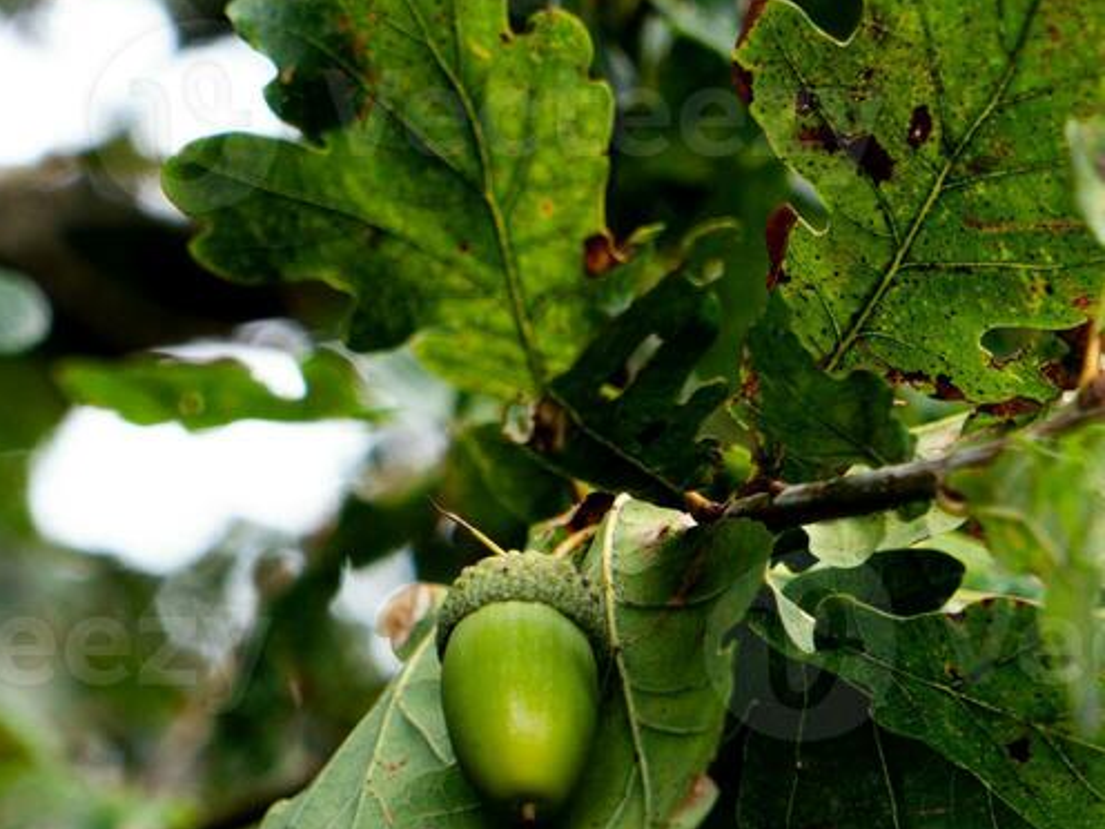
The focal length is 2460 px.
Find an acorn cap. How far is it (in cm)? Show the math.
Position in the image: (526, 589)
Edge pixels: (448, 589), (600, 600)
Size in the image = √((600 − 448)² + (600 − 589)²) = 152 px
Actual size ≈ 1.4 cm
Distance from the camera = focal length × actual size / size in the image = 2460 × 1.4 / 152 = 22.7 cm
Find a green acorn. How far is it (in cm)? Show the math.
Position in the image: (522, 678)
Edge pixels: (520, 553), (526, 821)
Size in the image = √((526 − 520)² + (821 − 553)²) = 268 px
Actual size ≈ 2.4 cm
Distance from the camera = focal length × actual size / size in the image = 2460 × 2.4 / 268 = 22.0 cm
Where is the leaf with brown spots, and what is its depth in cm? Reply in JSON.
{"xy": [417, 152], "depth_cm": 25.8}
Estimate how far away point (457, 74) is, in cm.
25.4
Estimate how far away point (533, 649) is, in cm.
22.3
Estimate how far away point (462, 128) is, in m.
0.26
